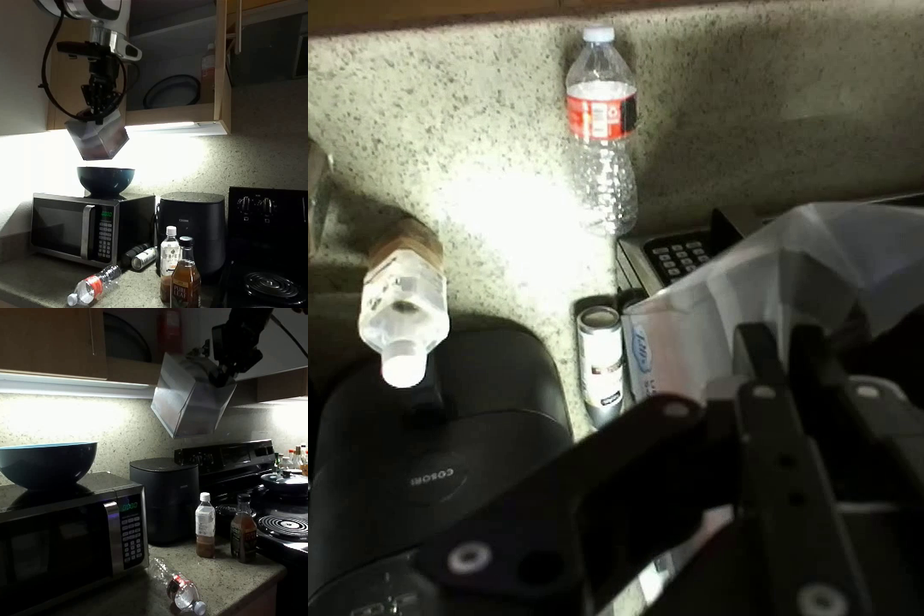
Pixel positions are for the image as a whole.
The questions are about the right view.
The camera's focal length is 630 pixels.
**what is distance between the surface at (739,102) and the surface at (500,132)
Report lengths in centimeters. Write numbers in words.**
twenty-five centimetres

**the camera and the surface at (739,102) less than 50 centimetres apart? Write 1 for yes and 0 for no.**
0

**Does the gap between the lens and the surface at (660,70) exceed 30 centimetres? Write 1 for yes and 0 for no.**
1

**What is the range offset of the surface at (574,419) behind the surface at (500,132)? Report lengths in centimeters. Write numbers in words.**
twenty-two centimetres

**How far off is the surface at (538,179) from whoever took this picture? Report lengths in centimeters. Write numbers in words.**
sixty-five centimetres

